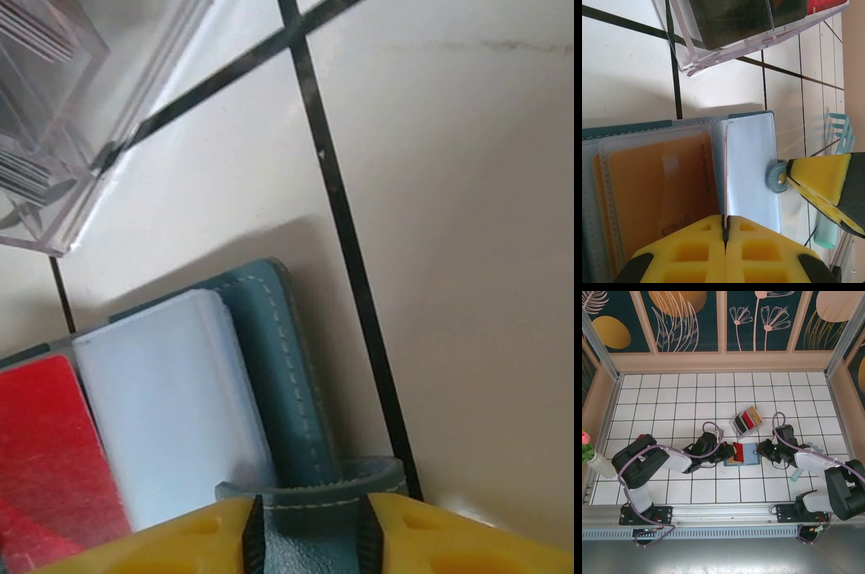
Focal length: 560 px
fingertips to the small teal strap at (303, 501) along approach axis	0.005 metres
